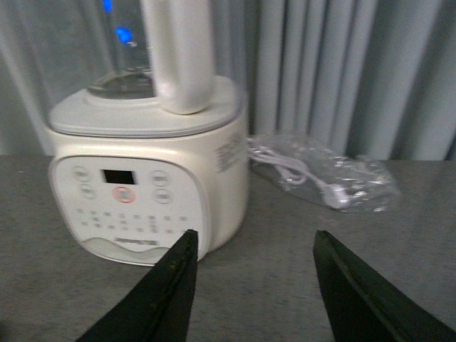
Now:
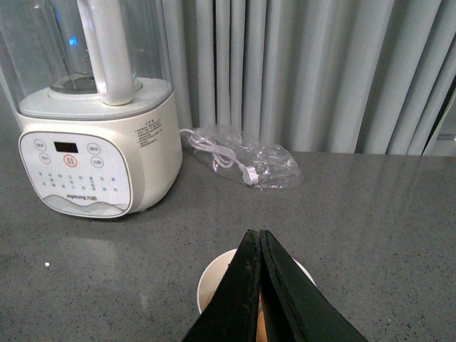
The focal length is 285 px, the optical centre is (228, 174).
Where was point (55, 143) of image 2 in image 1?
[104, 171]
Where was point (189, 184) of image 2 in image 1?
[257, 208]
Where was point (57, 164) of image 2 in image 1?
[104, 200]
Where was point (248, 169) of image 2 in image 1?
[334, 188]
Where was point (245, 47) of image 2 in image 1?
[322, 32]
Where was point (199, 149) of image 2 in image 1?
[260, 162]
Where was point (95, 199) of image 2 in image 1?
[156, 244]
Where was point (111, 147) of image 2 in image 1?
[185, 175]
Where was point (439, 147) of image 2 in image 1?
out of view
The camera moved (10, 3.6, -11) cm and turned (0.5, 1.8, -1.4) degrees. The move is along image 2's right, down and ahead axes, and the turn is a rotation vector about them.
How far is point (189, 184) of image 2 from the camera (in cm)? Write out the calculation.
In image 1: (257, 208)
Lens distortion: small
Without the rotation = (257, 208) rotated by (-0.5, -1.8, 1.4) degrees = (247, 211)
Parallax in x = 247 - 189 = 58 px
Pixels from centre = 247 - 228 = 19 px
Depth = (focal length * move right - pixels from centre * move ahead) / parallax = (285 * 10 - 19 * (-11)) / 58 = (2850 - (-209)) / 58 = 3059 / 58 = 52.7 cm
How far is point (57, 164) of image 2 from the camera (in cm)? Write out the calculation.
In image 1: (104, 200)
Lens distortion: small
Without the rotation = (104, 200) rotated by (-0.5, -1.8, 1.4) degrees = (92, 200)
Parallax in y = 200 - 164 = 36 px
Pixels from centre = 200 - 174 = 26 px
Depth = (focal length * move down - pixels from centre * move ahead) / parallax = (285 * 3.6 - 26 * (-11)) / 36 = (1026 - (-286)) / 36 = 1312 / 36 = 36.4 cm
